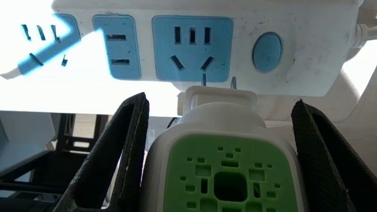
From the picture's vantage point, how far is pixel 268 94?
17.0 centimetres

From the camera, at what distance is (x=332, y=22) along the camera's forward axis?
0.476 feet

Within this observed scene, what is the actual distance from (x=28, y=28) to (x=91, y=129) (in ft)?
2.584

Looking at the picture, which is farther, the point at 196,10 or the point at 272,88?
the point at 272,88

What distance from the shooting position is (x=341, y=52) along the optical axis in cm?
15.2

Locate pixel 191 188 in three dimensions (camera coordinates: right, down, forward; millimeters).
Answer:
(1, 21, 84)

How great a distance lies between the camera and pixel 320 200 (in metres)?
0.083

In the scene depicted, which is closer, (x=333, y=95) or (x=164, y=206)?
(x=164, y=206)

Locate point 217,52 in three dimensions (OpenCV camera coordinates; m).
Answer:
(0.013, -0.024, 0.153)

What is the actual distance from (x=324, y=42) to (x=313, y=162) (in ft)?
0.253

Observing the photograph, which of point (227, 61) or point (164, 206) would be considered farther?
point (227, 61)

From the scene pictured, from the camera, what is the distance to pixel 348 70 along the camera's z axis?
18.0 cm

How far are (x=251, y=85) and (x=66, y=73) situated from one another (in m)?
0.091

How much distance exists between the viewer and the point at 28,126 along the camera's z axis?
1.062 m

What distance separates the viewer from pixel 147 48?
15.4 centimetres

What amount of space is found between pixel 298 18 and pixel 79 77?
10.5 centimetres

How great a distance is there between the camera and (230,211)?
8.0 cm
